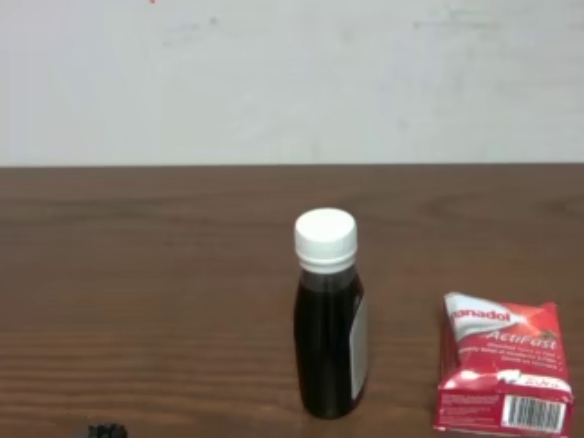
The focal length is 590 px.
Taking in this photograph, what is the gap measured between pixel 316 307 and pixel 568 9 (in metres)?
0.406

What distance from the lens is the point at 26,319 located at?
0.433m

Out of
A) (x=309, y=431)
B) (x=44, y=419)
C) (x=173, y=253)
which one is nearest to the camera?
(x=309, y=431)

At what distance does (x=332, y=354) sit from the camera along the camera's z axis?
29.6 centimetres

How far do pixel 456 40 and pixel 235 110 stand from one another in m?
0.229

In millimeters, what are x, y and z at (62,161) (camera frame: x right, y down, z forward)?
(-235, -59, 667)

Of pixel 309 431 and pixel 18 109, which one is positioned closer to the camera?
pixel 309 431

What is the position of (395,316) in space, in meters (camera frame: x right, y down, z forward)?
(0.071, 0.066, 0.392)

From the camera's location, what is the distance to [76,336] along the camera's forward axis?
412mm

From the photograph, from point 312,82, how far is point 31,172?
0.316 meters

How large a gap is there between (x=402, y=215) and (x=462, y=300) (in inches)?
7.31

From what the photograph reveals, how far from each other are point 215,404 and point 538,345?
0.184 m

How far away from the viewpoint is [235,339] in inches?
15.33

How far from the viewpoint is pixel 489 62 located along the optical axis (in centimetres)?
54.6

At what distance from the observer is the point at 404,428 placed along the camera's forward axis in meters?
0.307

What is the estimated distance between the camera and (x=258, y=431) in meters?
0.319

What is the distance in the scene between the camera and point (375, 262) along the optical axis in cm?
45.4

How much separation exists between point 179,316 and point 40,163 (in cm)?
33.7

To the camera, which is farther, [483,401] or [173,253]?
[173,253]

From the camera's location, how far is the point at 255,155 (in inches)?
24.89

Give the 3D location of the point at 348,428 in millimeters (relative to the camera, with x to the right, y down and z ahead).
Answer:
(31, 113, 313)

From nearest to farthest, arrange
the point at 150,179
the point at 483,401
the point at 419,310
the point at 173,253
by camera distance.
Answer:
the point at 483,401
the point at 419,310
the point at 173,253
the point at 150,179
